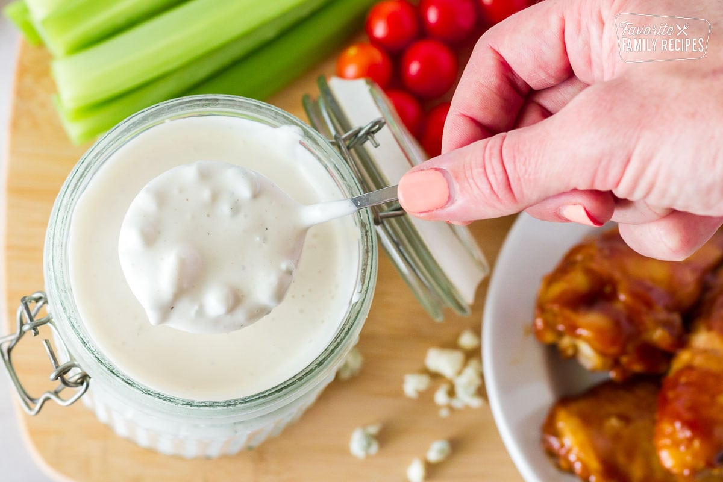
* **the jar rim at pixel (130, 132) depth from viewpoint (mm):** 300
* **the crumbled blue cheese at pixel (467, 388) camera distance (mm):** 381
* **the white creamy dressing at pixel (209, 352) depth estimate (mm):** 293
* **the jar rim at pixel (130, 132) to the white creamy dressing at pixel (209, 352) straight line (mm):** 68
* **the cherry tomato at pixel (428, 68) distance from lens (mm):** 399
